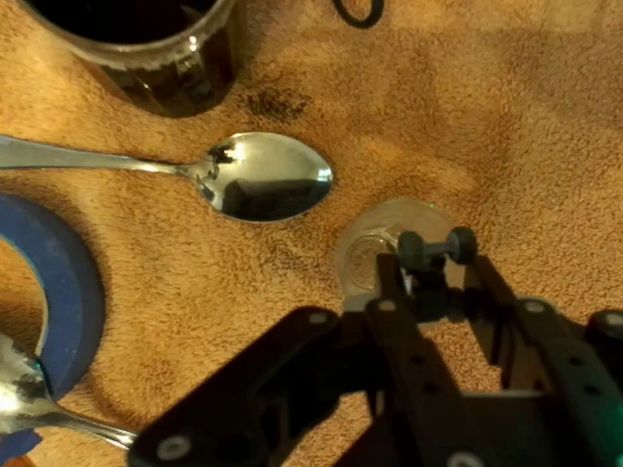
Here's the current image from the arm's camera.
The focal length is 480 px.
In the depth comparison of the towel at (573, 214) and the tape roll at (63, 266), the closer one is the tape roll.
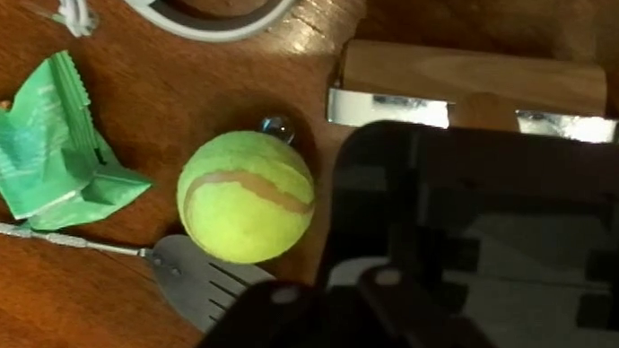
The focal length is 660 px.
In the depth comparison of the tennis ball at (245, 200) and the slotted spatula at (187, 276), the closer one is the tennis ball.
